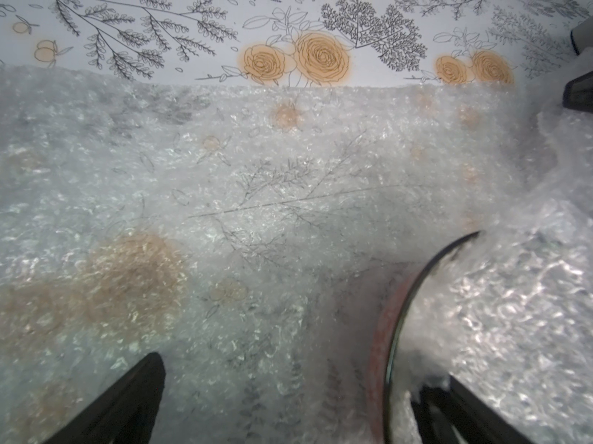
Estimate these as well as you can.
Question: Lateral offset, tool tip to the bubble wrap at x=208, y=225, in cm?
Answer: left by 3.8 centimeters

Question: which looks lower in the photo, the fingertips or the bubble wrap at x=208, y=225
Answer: the fingertips

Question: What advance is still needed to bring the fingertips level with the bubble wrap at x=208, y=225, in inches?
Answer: 2.0 inches

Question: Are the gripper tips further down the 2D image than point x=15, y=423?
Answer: no

